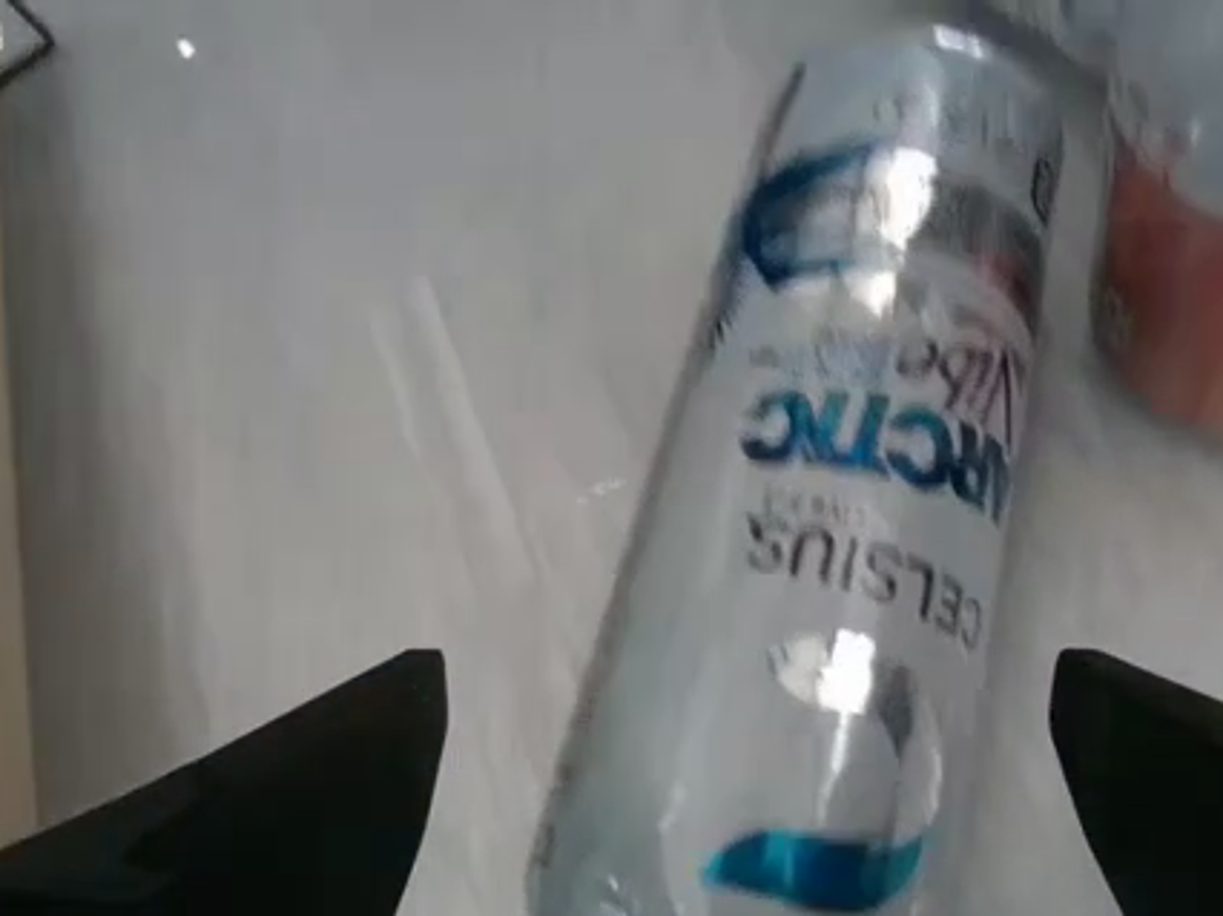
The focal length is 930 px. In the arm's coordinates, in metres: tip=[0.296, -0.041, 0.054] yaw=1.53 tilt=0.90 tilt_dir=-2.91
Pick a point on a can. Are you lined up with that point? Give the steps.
Can: at (756, 793)
Going straight down, the gripper lands at: (753, 704)
Gap right in the picture: about -0.001 m
Gap up in the picture: about -0.011 m
Picture right, in the arm's axes = (cos(yaw), sin(yaw)) = (cos(1.53), sin(1.53)) = (0.041, 0.999)
Picture up, in the arm's axes = (-sin(yaw), cos(yaw)) = (-0.999, 0.041)
Move = gap right * picture right + gap up * picture up = -0.001 * (0.041, 0.999) + (-0.011) * (-0.999, 0.041) = (0.011, -0.001) m
Target = tip + move = (0.296, -0.041) + (0.011, -0.001) = (0.307, -0.042) m
Distance to move = sqrt(0.011^2 + (-0.001)^2) = 0.011 m
Lined up (within 0.02 m)? 0.011 < 0.02, so yes
